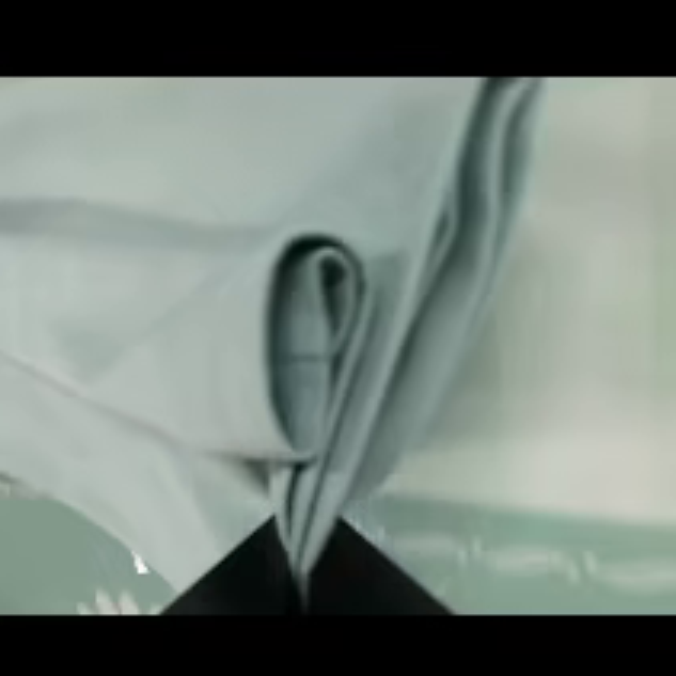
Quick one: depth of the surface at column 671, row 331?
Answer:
Its depth is about 7.6 in.
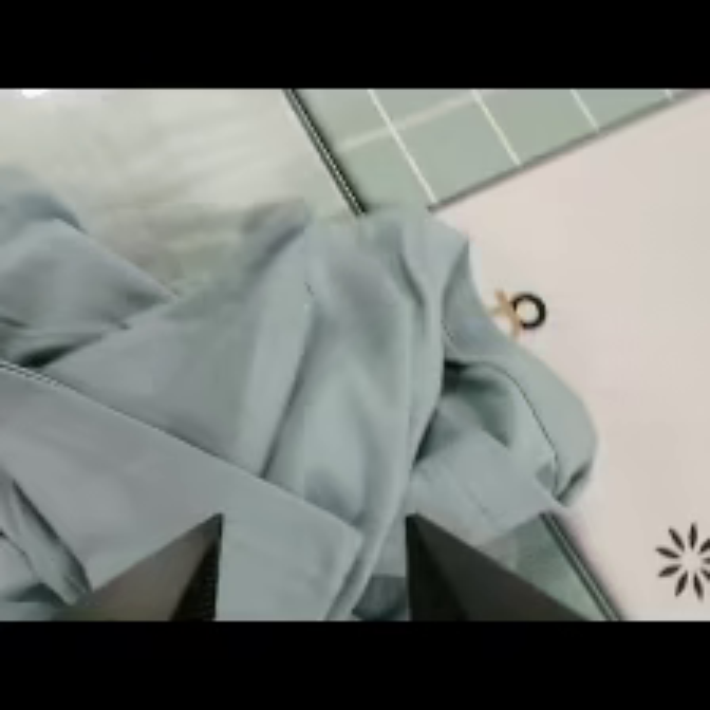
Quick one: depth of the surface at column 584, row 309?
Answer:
Its depth is about 14.7 in.
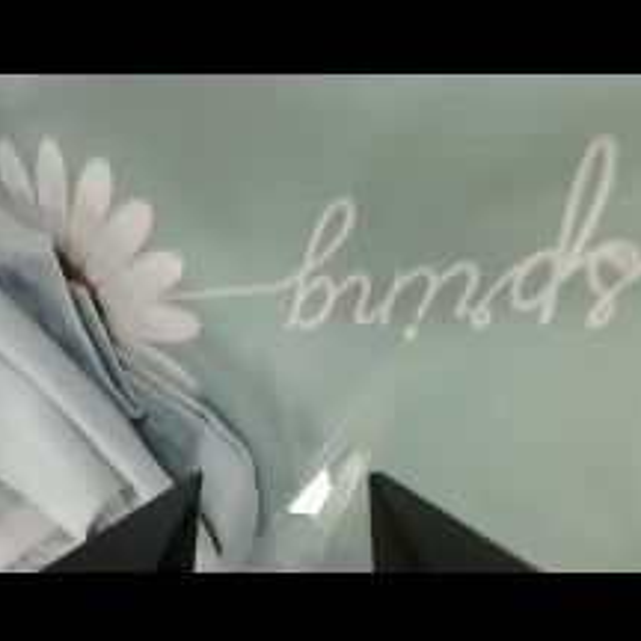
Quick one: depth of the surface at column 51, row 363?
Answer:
Its depth is about 9.6 in.
